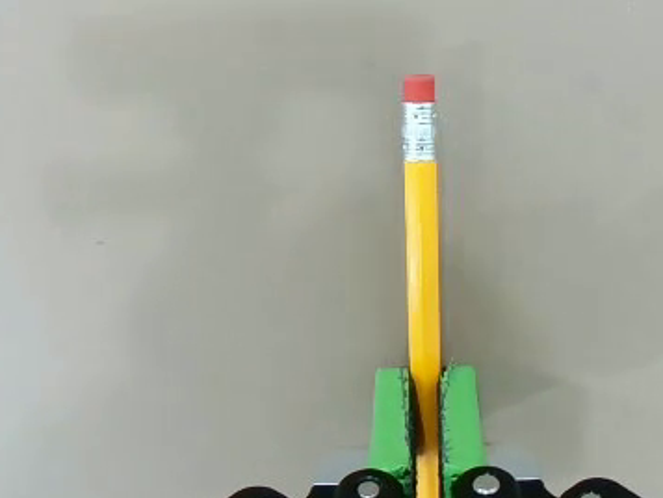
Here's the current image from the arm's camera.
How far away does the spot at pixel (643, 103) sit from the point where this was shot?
The spot at pixel (643, 103) sits about 5.5 in away.

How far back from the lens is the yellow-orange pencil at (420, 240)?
It's 5.3 in away.

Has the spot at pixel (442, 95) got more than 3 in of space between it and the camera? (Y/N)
Y

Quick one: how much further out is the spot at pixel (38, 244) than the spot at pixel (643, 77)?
Close to 1.0 in.

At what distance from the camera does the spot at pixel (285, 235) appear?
Looks like 6.2 in.

